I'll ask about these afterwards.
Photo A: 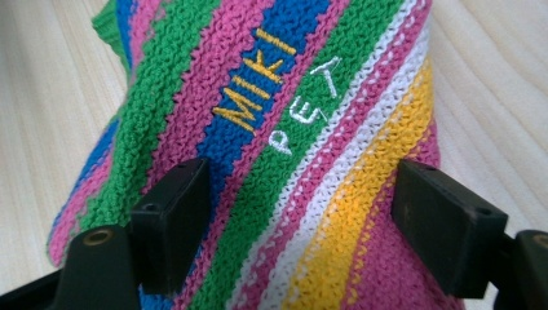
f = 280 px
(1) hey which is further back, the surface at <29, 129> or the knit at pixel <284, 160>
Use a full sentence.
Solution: Of the surface at <29, 129> and the knit at pixel <284, 160>, the one farther from the camera is the surface at <29, 129>.
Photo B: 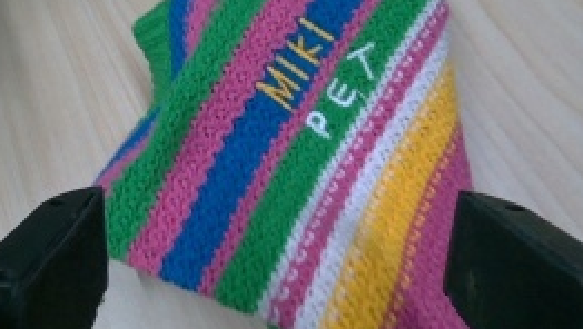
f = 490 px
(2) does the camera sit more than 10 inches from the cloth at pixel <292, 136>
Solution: No
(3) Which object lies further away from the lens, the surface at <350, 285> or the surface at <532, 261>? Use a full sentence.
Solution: Of the surface at <350, 285> and the surface at <532, 261>, the one farther from the camera is the surface at <350, 285>.
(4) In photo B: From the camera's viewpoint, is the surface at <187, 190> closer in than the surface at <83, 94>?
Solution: Yes
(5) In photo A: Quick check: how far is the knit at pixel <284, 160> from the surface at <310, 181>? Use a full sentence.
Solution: The surface at <310, 181> lies at a distance from the knit at pixel <284, 160> of about 0.4 inches.
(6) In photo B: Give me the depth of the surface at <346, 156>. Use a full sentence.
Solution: The distance between the lens and the surface at <346, 156> is 6.2 inches.
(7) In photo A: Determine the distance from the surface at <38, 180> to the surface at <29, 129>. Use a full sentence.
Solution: The actual distance between the surface at <38, 180> and the surface at <29, 129> is close to 1.2 inches.
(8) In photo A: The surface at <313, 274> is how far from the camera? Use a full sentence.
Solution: In camera coordinates, the surface at <313, 274> has a depth of 3.5 inches.
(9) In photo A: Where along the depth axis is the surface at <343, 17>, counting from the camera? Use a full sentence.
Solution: The surface at <343, 17> lies at roughly 3.3 inches from the camera.
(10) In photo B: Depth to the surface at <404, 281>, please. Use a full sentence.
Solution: The distance from the camera to the surface at <404, 281> is 5.6 inches.
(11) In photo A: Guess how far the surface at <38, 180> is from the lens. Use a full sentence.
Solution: The range from the camera to the surface at <38, 180> is 5.5 inches.
